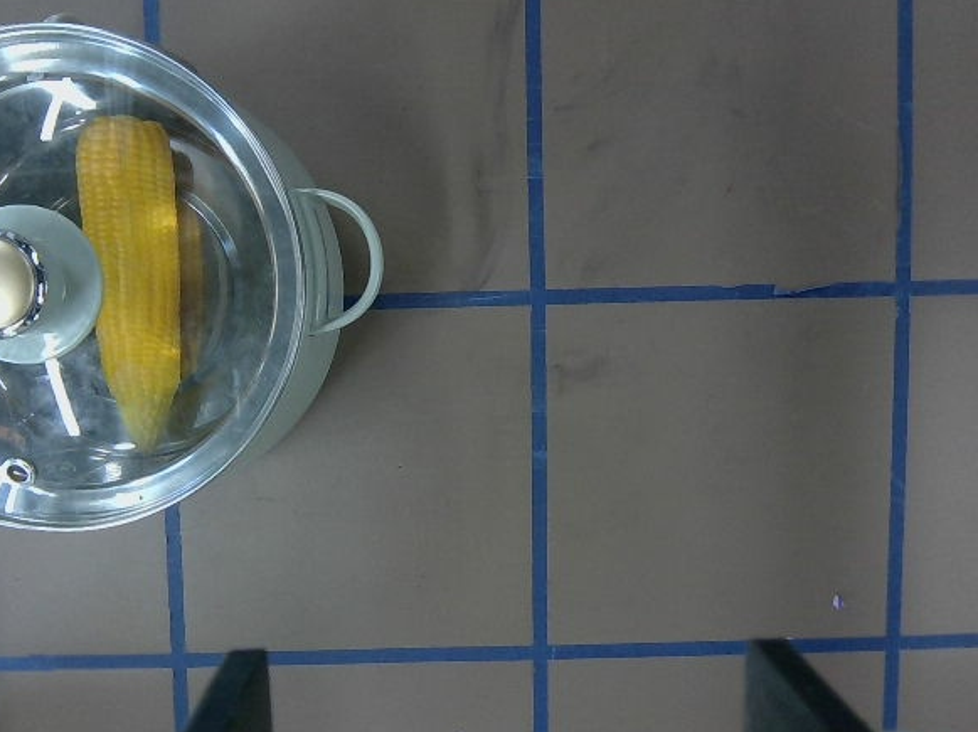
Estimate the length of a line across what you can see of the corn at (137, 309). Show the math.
Actual size ~ 16.7 cm
Edges: (120, 117), (150, 450)
Size in the image = sqrt((150 - 120)**2 + (450 - 117)**2) = 334 px
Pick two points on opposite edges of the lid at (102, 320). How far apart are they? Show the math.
Actual size ~ 23.7 cm
Edges: (102, 31), (102, 524)
Size in the image = 524 - 31 = 493 px
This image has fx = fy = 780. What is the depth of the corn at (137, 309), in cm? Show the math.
Depth = focal length * actual size / size in the image = 780 * 16.7 / 334 = 39.0 cm
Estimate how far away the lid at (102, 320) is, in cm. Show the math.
Depth = focal length * actual size / size in the image = 780 * 23.7 / 493 = 37.5 cm
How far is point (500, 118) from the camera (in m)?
0.494
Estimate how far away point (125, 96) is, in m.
0.379
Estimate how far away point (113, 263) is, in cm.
37.7
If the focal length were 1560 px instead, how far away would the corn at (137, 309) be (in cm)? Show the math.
Depth = focal length * actual size / size in the image = 1560 * 16.7 / 334 = 78.0 cm
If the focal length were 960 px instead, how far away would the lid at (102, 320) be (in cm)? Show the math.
Depth = focal length * actual size / size in the image = 960 * 23.7 / 493 = 46.2 cm
